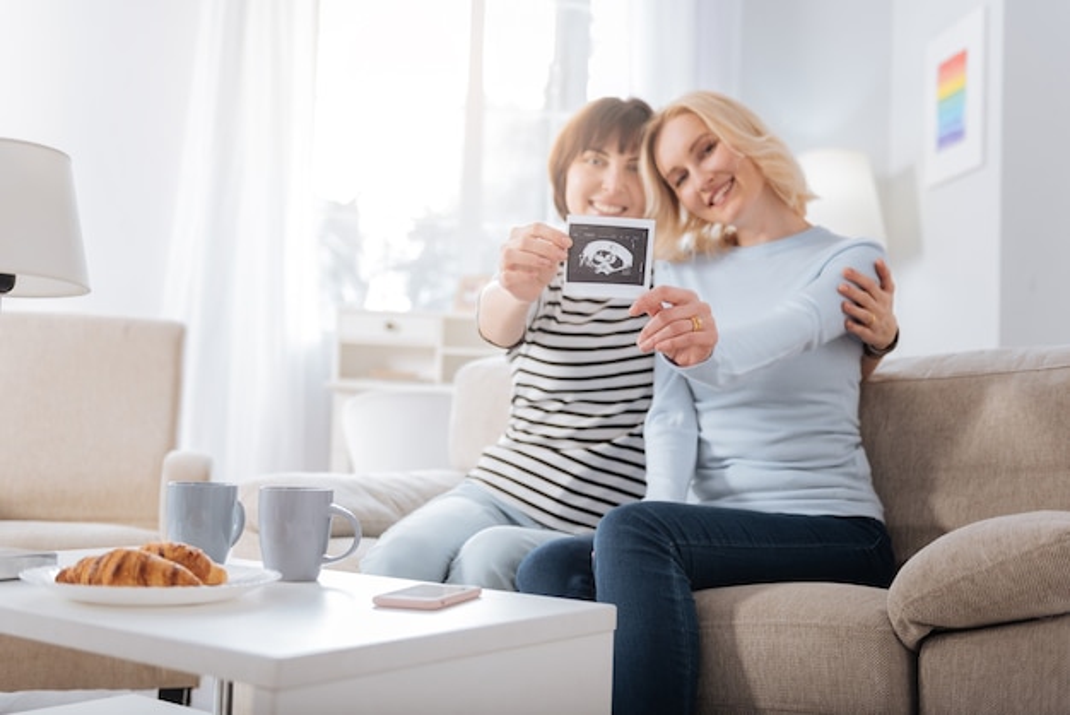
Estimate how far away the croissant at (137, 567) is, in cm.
107.7
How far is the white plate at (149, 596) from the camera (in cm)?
105.7
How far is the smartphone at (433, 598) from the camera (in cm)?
110.9
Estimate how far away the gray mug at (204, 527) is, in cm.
129.5
